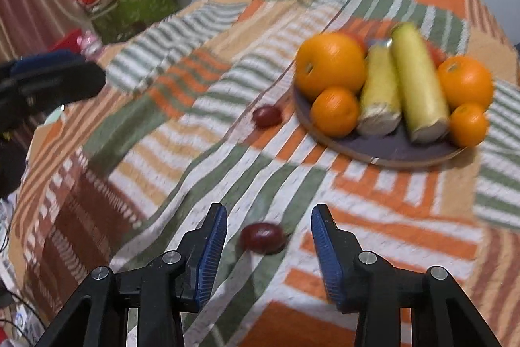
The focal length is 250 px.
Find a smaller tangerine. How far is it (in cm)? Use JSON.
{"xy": [335, 109], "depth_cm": 17.4}
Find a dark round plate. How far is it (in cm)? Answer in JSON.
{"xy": [392, 151], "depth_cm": 17.0}
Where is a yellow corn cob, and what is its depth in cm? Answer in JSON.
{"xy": [379, 118], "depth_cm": 17.6}
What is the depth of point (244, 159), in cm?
20.1
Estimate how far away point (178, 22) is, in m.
0.385
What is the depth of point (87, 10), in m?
1.081
